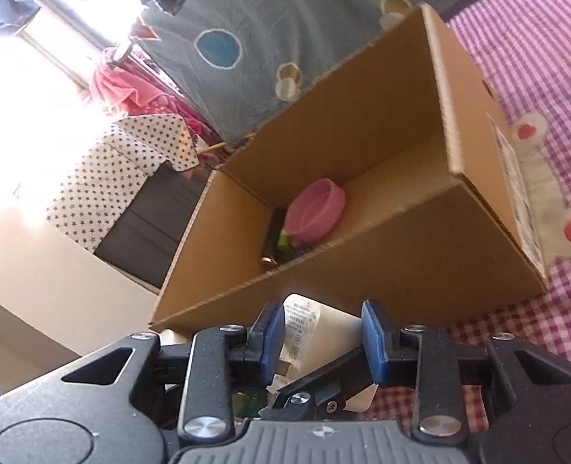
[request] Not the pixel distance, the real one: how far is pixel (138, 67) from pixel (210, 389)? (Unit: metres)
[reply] 2.102 metres.
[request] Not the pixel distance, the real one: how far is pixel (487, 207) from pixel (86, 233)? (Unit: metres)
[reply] 1.205 metres.
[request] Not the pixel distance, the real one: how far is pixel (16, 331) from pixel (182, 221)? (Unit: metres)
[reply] 0.702 metres.
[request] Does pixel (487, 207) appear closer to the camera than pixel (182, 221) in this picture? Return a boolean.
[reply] True
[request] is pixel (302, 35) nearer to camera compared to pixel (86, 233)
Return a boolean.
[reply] False
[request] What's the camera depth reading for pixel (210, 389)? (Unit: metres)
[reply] 0.071 metres.
